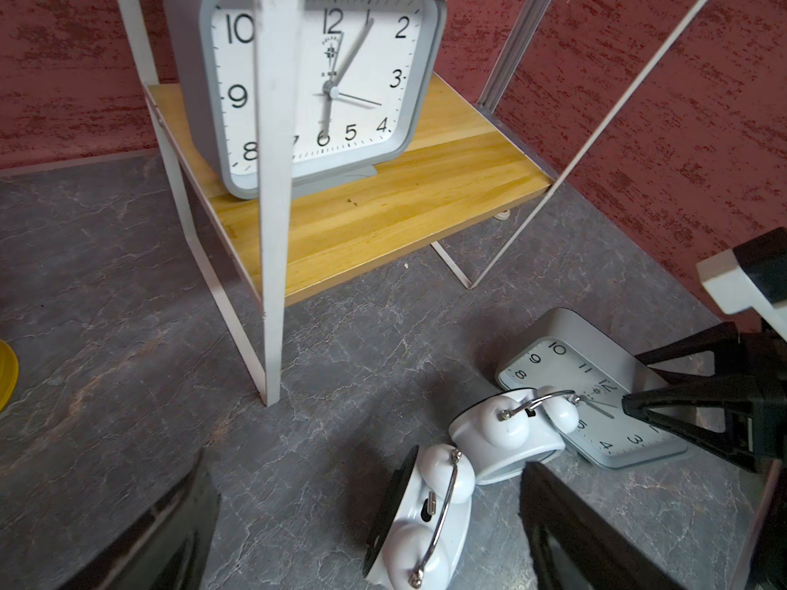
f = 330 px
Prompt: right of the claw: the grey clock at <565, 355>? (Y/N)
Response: Y.

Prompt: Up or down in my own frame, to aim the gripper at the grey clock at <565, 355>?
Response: down

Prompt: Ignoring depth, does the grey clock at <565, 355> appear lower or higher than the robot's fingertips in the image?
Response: Higher.

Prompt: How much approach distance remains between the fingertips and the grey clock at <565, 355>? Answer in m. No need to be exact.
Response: 0.18

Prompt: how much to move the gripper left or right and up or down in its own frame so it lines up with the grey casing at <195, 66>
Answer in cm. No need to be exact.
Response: left 8 / up 11

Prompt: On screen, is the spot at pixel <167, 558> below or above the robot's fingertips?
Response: Below.

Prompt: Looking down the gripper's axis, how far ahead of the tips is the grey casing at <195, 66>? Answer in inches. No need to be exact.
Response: 5

